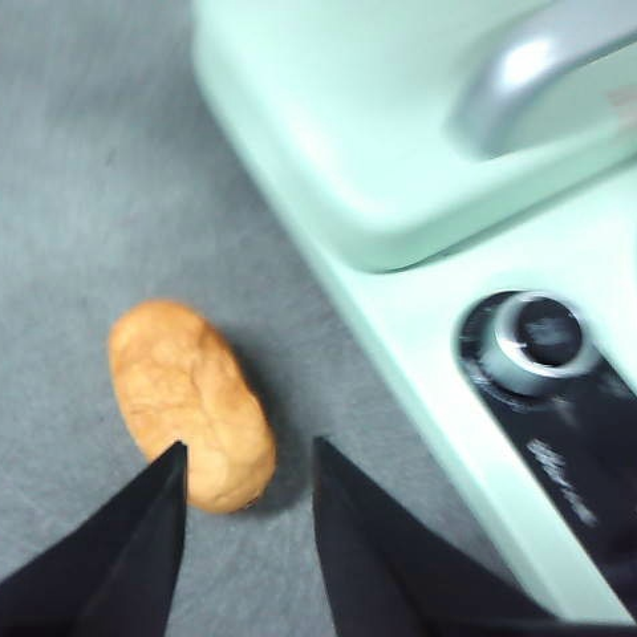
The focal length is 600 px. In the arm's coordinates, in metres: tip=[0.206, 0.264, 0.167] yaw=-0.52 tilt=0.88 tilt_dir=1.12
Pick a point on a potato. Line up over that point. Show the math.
Potato: at (178, 384)
Spot straight below the gripper: (272, 556)
Error right in the picture ≈ -0.035 m
Error up in the picture ≈ 0.057 m
Picture right, in the arm's axes = (cos(yaw), sin(yaw)) = (cos(-0.52), sin(-0.52)) = (0.868, -0.497)
Picture up, in the arm's axes = (-sin(yaw), cos(yaw)) = (0.497, 0.868)
Move = error right × picture right + error up × picture up = -0.035 × (0.868, -0.497) + 0.057 × (0.497, 0.868) = (-0.002, 0.067) m
Goal = tip + move = (0.206, 0.264) + (-0.002, 0.067) = (0.204, 0.331) m
Length of the move = √((-0.002)² + 0.067²) = 0.067 m
Lined up before the move (within 0.02 m)? 0.067 ≥ 0.02, so no
